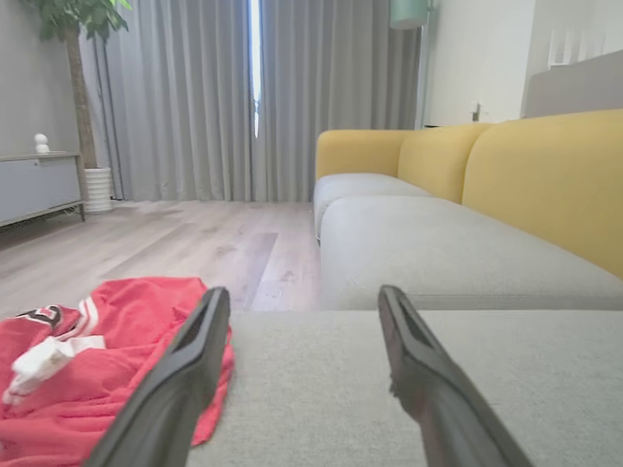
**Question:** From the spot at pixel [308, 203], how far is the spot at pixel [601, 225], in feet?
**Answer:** 9.5

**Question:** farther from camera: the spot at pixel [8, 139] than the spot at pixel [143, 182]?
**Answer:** no

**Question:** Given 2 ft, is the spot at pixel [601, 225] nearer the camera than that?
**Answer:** no

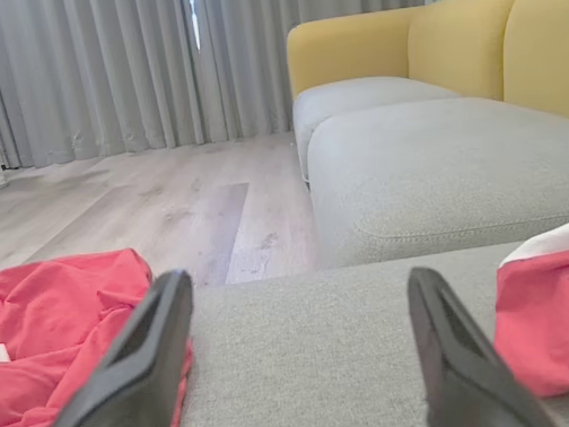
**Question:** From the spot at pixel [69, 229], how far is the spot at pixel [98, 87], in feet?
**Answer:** 6.0

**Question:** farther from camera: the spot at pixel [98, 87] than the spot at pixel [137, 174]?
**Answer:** yes

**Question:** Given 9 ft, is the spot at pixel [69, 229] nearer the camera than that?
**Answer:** yes

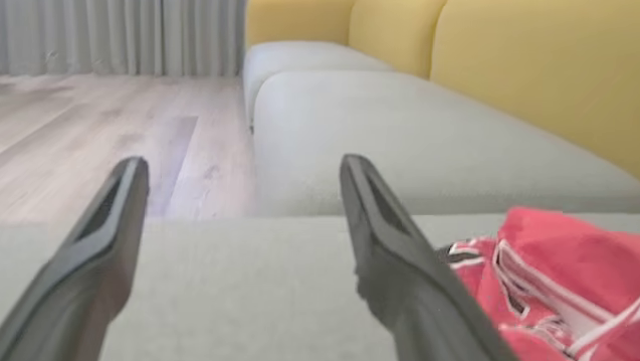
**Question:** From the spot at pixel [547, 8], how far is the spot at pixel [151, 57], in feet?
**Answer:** 10.1

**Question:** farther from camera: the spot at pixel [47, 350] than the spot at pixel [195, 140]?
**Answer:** no

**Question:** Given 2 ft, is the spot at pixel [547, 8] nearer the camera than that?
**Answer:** no

